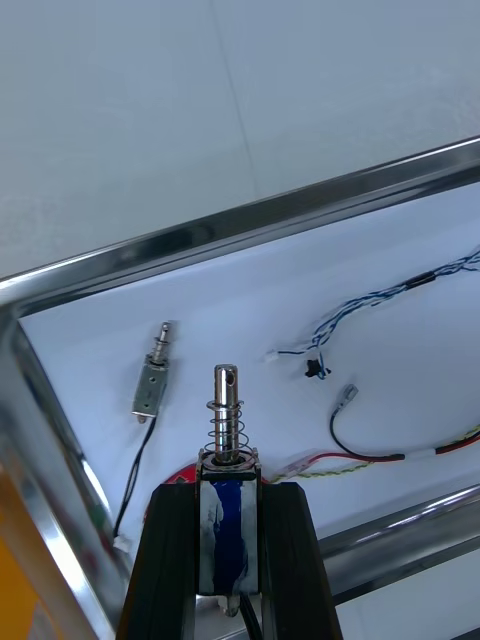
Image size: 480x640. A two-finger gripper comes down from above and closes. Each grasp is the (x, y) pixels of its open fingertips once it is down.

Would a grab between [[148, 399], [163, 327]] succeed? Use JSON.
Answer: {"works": false, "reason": "too_narrow"}

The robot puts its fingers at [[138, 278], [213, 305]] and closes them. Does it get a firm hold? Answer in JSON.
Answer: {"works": false, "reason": "misses"}

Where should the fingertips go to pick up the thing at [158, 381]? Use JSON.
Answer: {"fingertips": [[121, 362], [185, 379]]}

